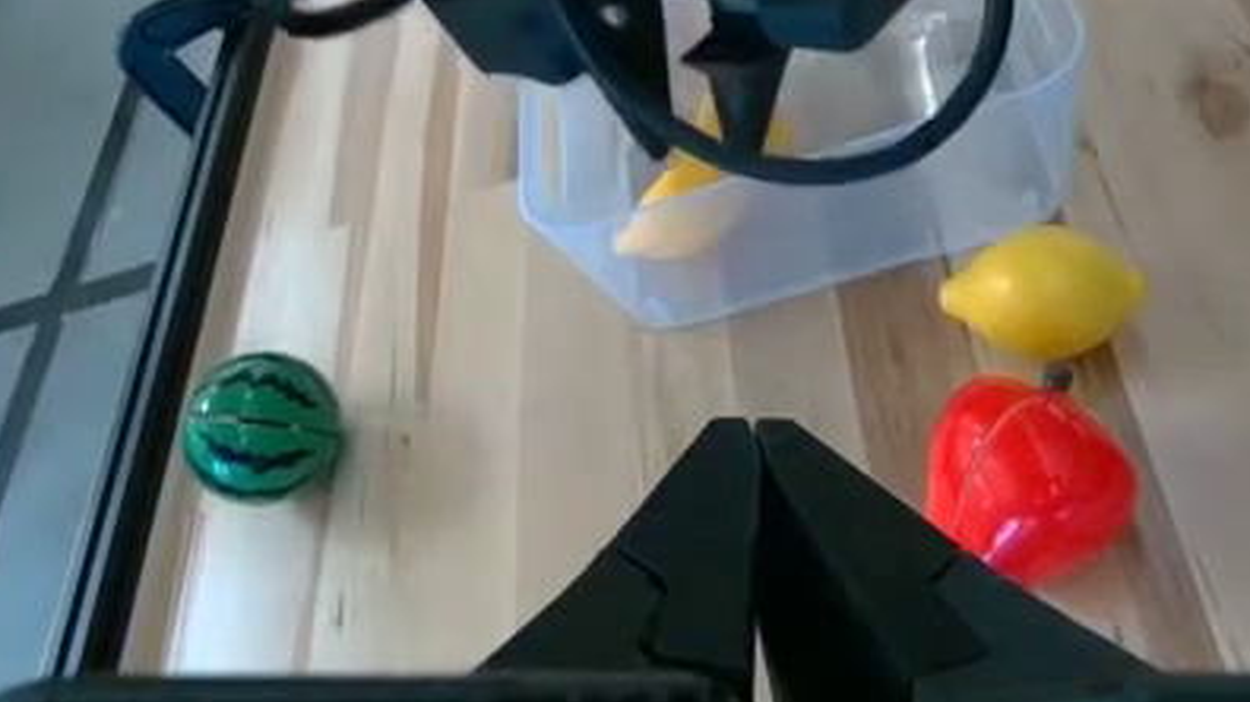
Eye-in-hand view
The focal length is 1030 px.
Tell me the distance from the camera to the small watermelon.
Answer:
About 15.8 inches.
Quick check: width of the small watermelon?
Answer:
About 2.3 inches.
